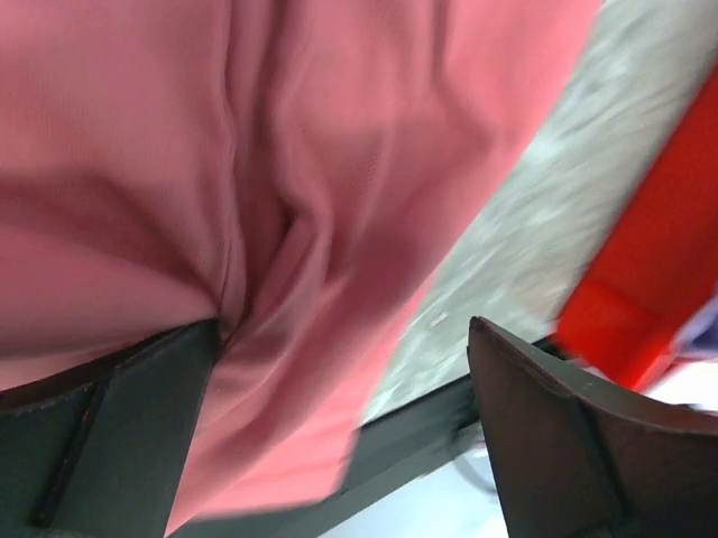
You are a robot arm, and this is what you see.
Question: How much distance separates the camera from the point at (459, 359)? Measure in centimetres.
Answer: Around 29.7 cm.

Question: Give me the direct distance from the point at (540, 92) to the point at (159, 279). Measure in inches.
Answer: Around 6.0 in.

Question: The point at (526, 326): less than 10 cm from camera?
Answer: Nope.

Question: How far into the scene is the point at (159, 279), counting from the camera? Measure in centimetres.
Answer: Around 12.2 cm.

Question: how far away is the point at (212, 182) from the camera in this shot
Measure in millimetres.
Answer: Around 119 mm.

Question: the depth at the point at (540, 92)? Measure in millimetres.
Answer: Around 170 mm.

